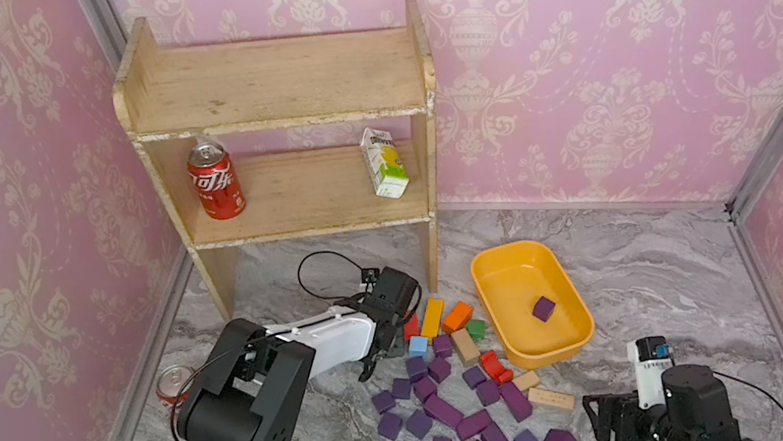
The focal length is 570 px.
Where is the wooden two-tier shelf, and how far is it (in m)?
(249, 141), 1.145 m
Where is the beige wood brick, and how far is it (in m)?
(465, 346), 0.989 m
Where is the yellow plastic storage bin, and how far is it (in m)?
(529, 296), 1.052 m
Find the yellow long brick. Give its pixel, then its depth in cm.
(430, 322), 103.9 cm
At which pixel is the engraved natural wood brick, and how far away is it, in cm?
(536, 397), 94.2 cm
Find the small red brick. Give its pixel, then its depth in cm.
(490, 361), 98.9 cm
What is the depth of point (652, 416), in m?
0.73
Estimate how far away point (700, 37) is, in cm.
96.0
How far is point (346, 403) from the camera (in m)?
0.95
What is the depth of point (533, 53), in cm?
98.8
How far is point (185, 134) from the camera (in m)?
0.73
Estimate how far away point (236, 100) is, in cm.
76.0
